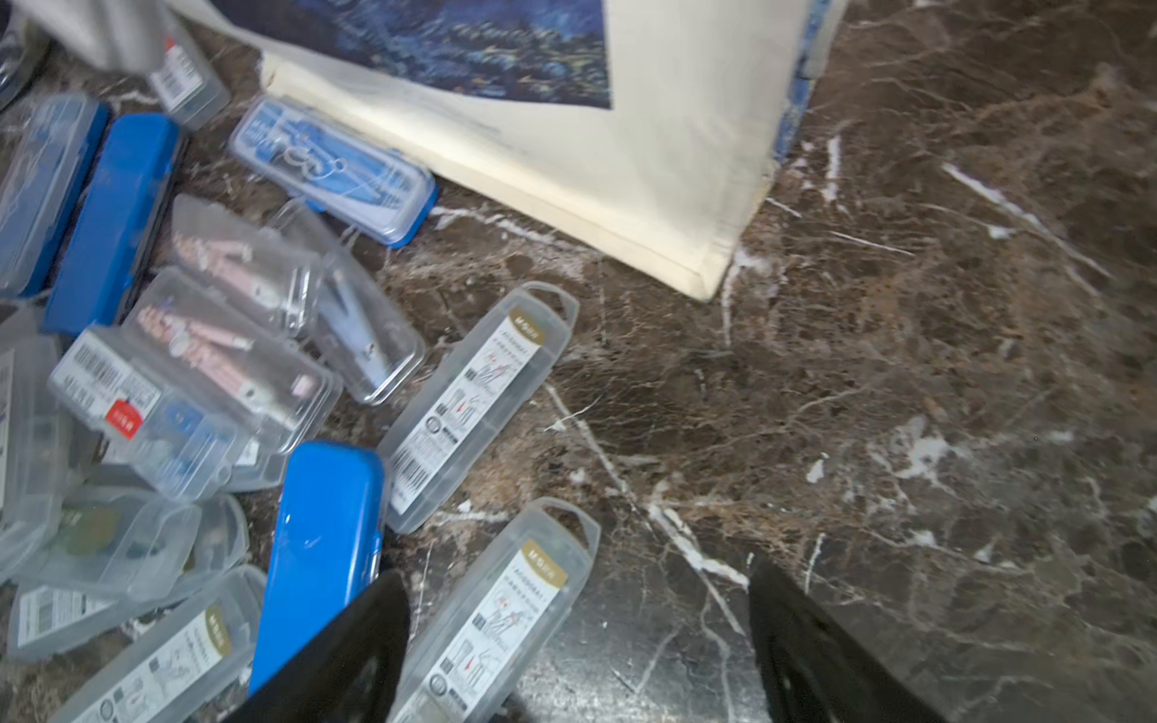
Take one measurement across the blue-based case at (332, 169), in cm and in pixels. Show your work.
True size ≈ 5.2 cm
Edge pixels: (313, 207), (352, 132)
Size in pixels = sqrt((352 - 313)^2 + (207 - 132)^2) = 85 px
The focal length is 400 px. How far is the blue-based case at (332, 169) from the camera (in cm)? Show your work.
Distance = focal length * true size / size in pixels = 400 * 5.2 / 85 = 24.5 cm
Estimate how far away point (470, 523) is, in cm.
21.0
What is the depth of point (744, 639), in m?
0.179
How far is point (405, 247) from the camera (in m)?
0.253
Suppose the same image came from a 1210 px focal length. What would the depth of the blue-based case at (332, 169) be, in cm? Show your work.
Distance = focal length * true size / size in pixels = 1210 * 5.2 / 85 = 74.0 cm
